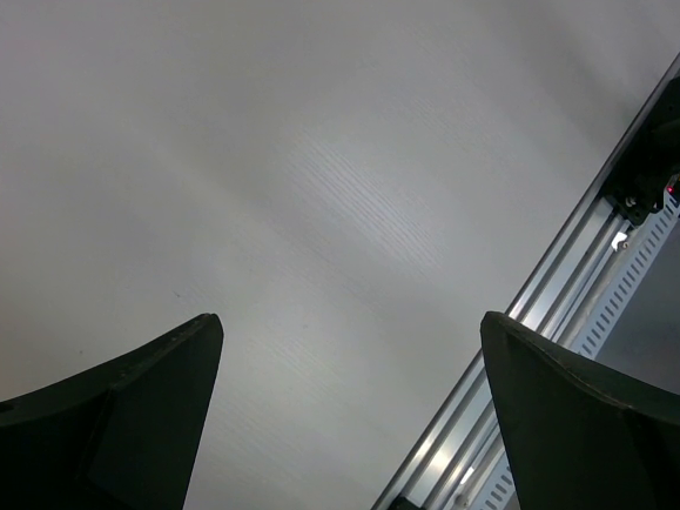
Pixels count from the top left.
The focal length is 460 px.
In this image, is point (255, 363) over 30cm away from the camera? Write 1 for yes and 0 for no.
1
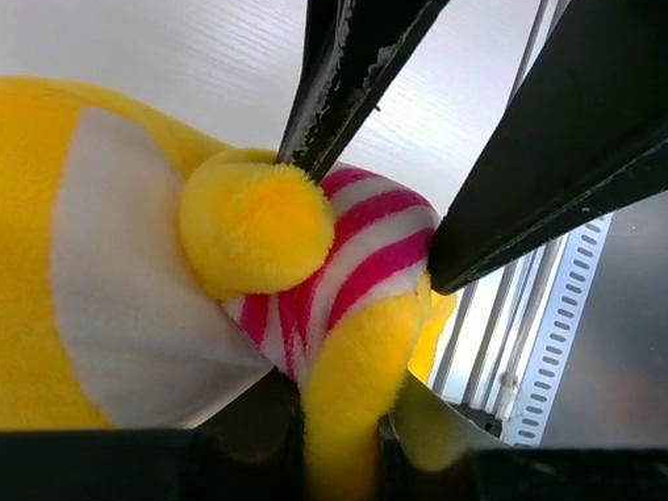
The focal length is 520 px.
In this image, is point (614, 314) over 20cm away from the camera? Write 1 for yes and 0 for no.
1
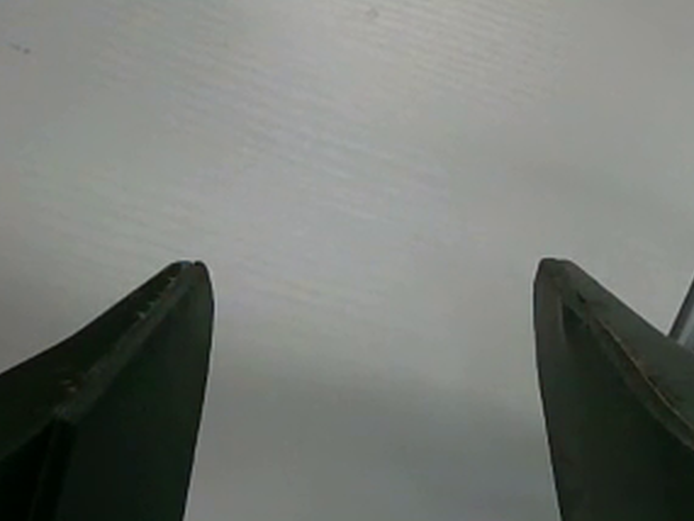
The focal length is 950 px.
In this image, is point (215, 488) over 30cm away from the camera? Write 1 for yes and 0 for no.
1
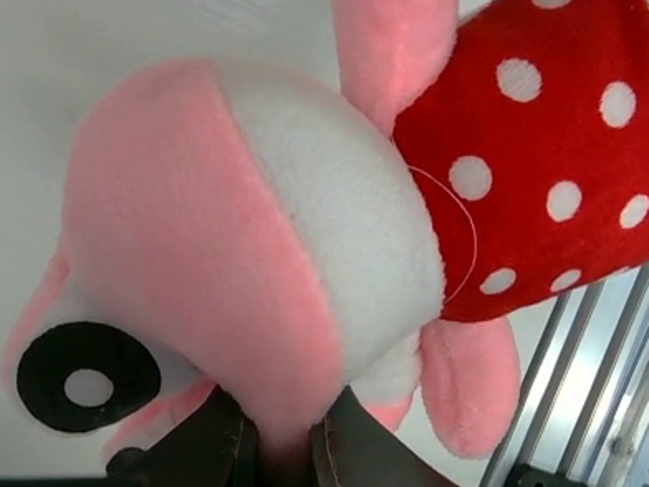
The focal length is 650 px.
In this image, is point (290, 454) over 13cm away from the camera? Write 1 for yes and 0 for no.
0
